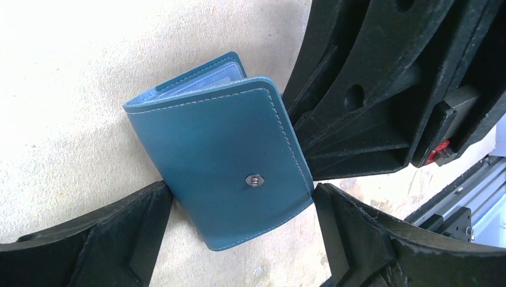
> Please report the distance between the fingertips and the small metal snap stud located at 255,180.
Approx. 28 mm.
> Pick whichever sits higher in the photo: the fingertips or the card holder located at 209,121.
The card holder located at 209,121.
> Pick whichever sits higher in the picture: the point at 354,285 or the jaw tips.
The jaw tips.
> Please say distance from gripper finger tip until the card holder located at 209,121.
Approx. 56 mm.
